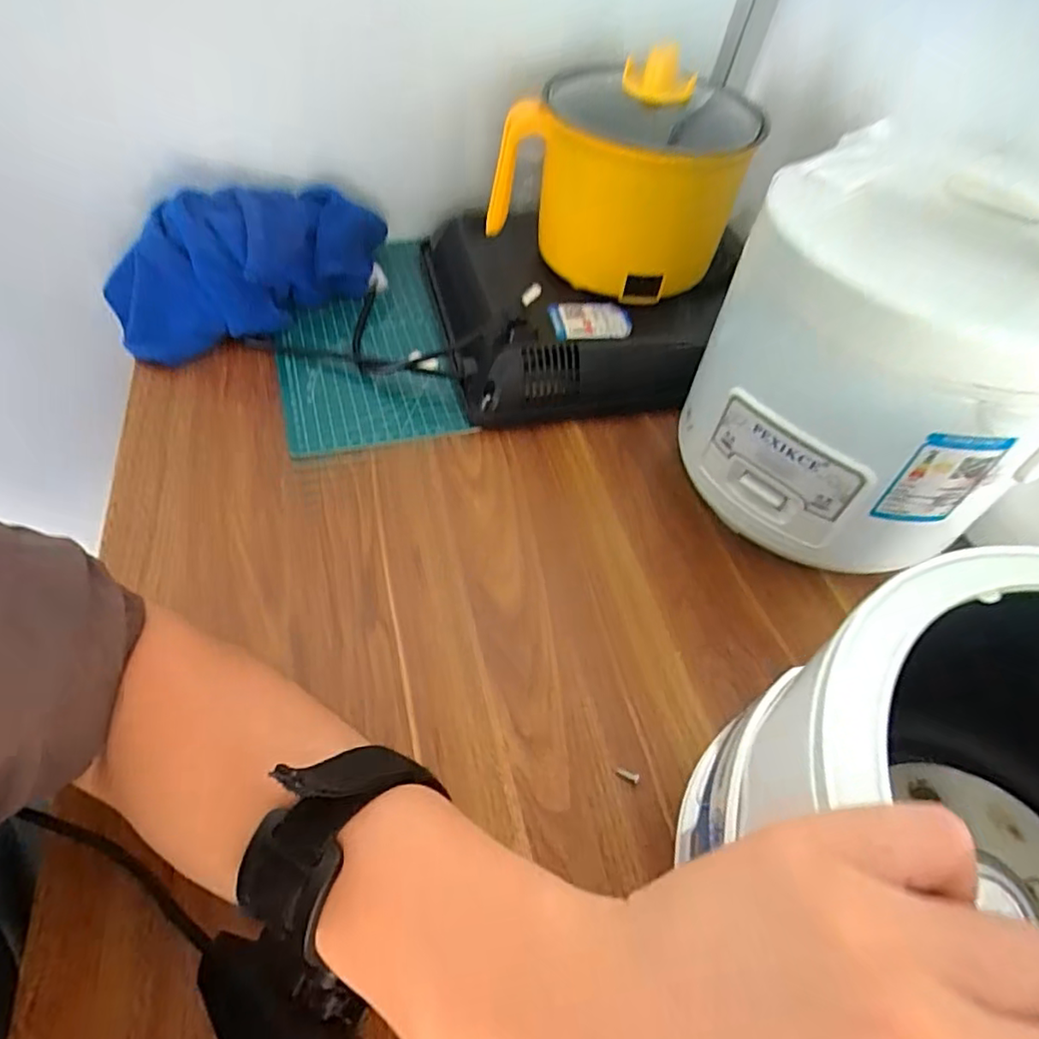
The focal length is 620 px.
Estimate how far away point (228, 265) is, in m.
0.50
